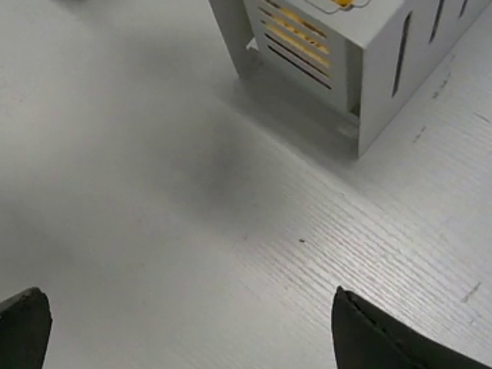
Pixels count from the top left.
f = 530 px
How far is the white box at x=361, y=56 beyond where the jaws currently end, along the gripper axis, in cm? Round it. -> 13
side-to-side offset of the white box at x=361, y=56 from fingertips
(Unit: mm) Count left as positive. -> -71
